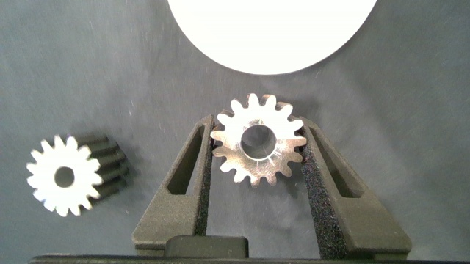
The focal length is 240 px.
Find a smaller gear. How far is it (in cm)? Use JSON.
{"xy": [78, 169], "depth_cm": 14.4}
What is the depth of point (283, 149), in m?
0.104
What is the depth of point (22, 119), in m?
0.179
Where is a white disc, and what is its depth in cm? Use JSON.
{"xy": [265, 37], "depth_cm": 14.9}
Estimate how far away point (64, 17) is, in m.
0.170
